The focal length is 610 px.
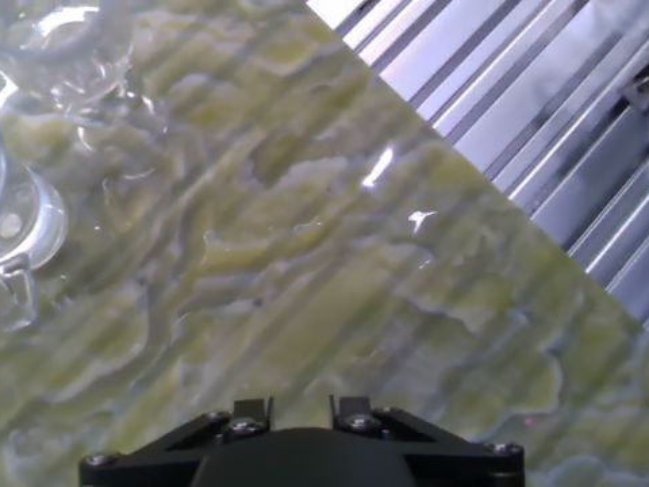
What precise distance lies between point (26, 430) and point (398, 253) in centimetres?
28.0

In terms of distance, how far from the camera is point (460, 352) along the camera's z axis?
1.462ft

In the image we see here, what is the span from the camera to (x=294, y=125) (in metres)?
0.455

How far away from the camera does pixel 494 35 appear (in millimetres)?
489

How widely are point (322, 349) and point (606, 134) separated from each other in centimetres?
28.1

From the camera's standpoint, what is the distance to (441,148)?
46.7cm

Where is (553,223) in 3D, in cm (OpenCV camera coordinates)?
(17.5, -1.5, 47.2)

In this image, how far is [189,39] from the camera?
1.494 feet

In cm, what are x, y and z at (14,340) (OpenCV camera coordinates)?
(-20.8, 6.5, 40.9)

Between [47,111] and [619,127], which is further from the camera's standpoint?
[619,127]

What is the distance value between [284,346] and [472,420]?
14.4 cm

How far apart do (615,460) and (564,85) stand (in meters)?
0.285

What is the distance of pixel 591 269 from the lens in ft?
1.540

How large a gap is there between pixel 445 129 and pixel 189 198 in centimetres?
20.1

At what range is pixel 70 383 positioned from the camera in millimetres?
409

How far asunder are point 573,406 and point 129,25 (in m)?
0.430

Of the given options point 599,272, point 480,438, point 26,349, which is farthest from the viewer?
point 599,272

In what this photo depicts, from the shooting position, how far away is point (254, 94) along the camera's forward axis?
1.494 ft

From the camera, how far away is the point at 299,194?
0.448 metres

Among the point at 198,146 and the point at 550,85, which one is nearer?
the point at 198,146

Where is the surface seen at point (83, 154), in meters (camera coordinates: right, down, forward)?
(-0.172, -0.063, 0.433)

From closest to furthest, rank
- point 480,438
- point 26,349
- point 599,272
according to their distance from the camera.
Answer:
point 26,349 < point 480,438 < point 599,272
